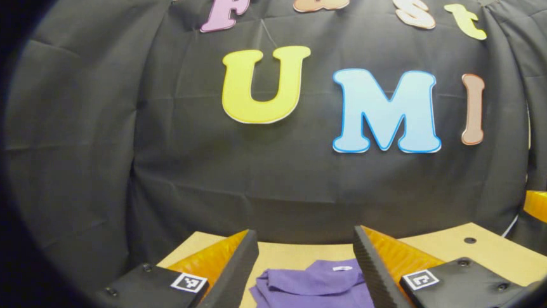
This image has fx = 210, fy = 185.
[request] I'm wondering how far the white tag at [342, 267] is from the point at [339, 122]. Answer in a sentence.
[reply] They're about 52.8 centimeters apart.
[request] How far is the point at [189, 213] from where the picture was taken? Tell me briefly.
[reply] Depth: 78.6 centimeters.
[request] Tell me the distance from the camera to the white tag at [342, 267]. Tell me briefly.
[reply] 47.5 centimeters from the camera.
